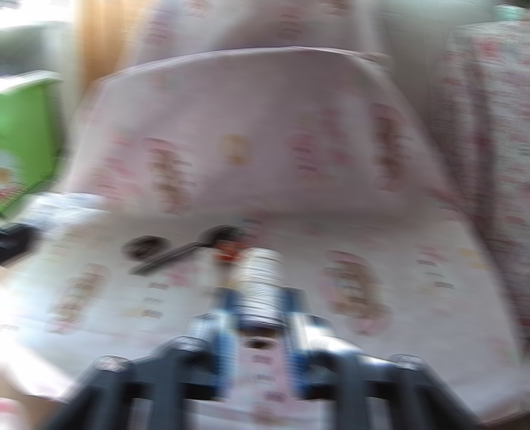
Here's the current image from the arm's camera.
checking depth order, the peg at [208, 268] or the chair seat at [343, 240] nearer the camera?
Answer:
peg
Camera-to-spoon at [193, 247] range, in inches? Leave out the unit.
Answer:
10.0
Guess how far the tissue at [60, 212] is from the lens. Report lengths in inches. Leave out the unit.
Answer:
5.3
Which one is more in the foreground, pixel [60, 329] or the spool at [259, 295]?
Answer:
spool at [259, 295]
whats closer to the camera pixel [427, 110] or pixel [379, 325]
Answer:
pixel [379, 325]
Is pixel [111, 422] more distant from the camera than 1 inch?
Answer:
yes
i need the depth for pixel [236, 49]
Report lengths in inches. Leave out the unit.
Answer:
14.4
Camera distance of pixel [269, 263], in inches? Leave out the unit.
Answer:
5.2
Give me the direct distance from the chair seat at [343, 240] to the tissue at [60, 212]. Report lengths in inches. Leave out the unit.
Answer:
10.3
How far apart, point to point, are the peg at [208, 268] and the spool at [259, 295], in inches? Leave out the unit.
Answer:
4.9
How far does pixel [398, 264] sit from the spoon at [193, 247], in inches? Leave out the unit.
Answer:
8.3
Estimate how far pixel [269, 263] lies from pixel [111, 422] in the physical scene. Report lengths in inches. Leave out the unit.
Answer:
4.1
